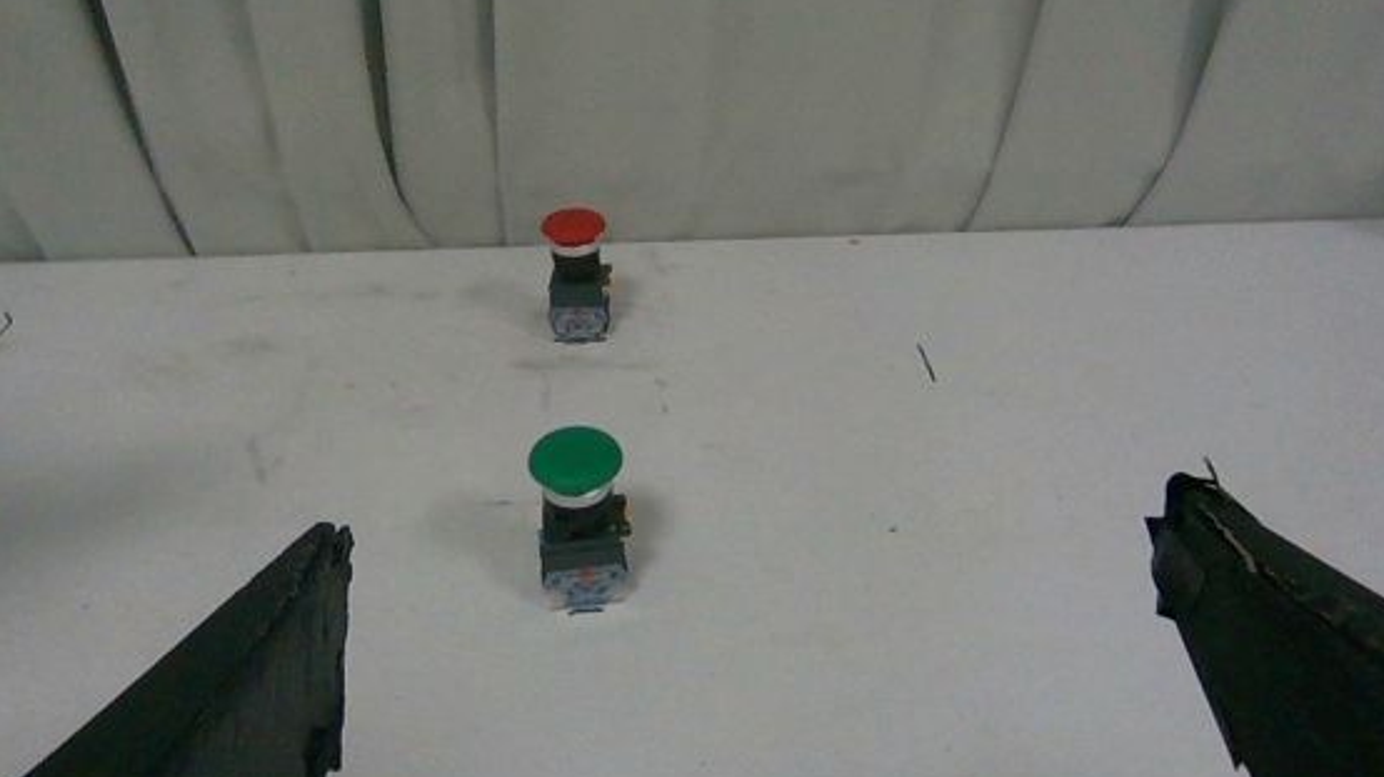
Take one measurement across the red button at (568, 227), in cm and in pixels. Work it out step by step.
Actual size ≈ 3.7 cm
Edges: (543, 227), (605, 227)
Size in the image = 605 − 543 = 62 px
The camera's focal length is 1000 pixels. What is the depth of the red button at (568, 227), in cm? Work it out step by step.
Distance from the camera = focal length × actual size / size in the image = 1000 × 3.7 / 62 = 59.7 cm
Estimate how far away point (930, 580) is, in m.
0.439
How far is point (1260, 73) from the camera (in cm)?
62.8
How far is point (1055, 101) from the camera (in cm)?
63.7
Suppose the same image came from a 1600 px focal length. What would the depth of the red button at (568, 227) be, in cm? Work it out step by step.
Distance from the camera = focal length × actual size / size in the image = 1600 × 3.7 / 62 = 95.5 cm
